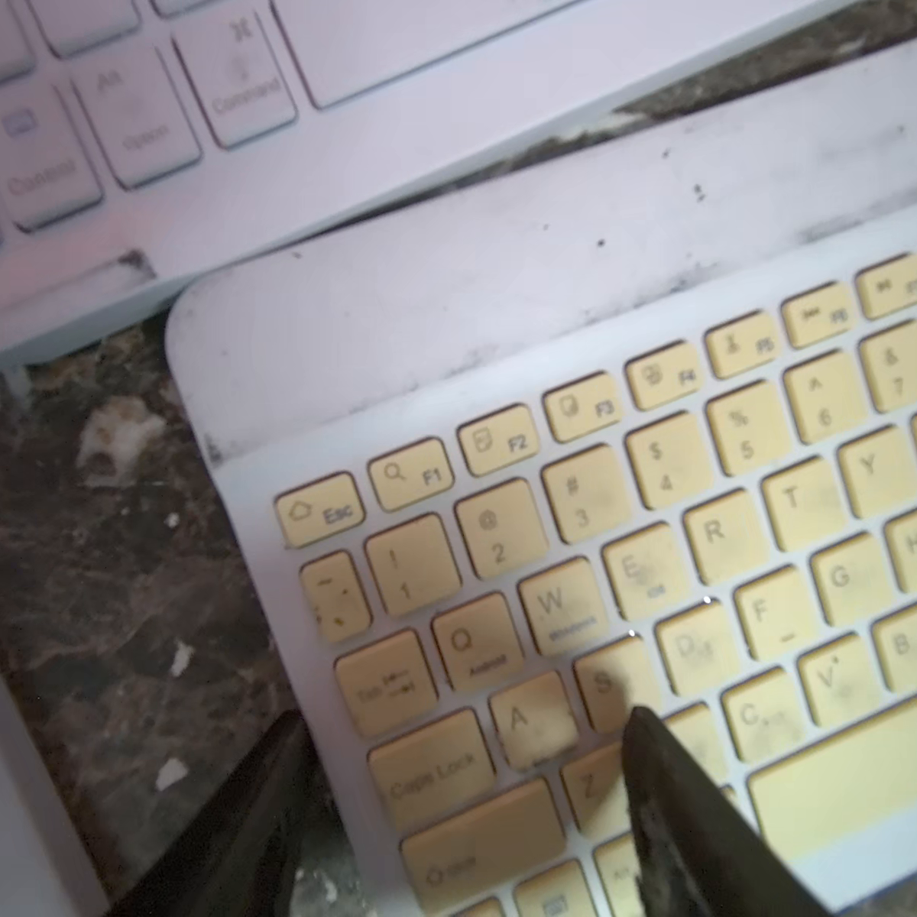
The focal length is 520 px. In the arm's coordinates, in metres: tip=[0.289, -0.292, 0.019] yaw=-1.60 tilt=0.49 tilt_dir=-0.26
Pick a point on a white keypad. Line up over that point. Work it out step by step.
White keypad: pixel (228, 59)
Spot straight below the gripper: (464, 736)
Error right in the image ≈ -0.040 m
Error up in the image ≈ 0.111 m
Image right, in the arm's axes = (cos(yaw), sin(yaw)) = (cos(-1.60), sin(-1.60)) = (-0.029, -1.000)
Image up, in the arm's axes = (-sin(yaw), cos(yaw)) = (1.000, -0.029)
Move = error right × image right + error up × image up = -0.040 × (-0.029, -1.000) + 0.111 × (1.000, -0.029) = (0.112, 0.037) m
New position = tip + move = (0.289, -0.292) + (0.112, 0.037) = (0.401, -0.255) m
Length of the move = √(0.112² + 0.037²) = 0.118 m
Lined up already (within 0.02 m)? 0.118 ≥ 0.02, so no
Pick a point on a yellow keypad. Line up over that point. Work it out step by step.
Yellow keypad: pixel (666, 450)
Spot straight below the gripper: (464, 736)
Error right in the image ≈ 0.037 m
Error up in the image ≈ 0.049 m
Image right, in the arm's axes = (cos(yaw), sin(yaw)) = (cos(-1.60), sin(-1.60)) = (-0.029, -1.000)
Image up, in the arm's axes = (-sin(yaw), cos(yaw)) = (1.000, -0.029)
Move = error right × image right + error up × image up = 0.037 × (-0.029, -1.000) + 0.049 × (1.000, -0.029) = (0.048, -0.038) m
New position = tip + move = (0.289, -0.292) + (0.048, -0.038) = (0.337, -0.330) m
Length of the move = √(0.048² + (-0.038)²) = 0.061 m
Lined up already (within 0.02 m)? 0.061 ≥ 0.02, so no
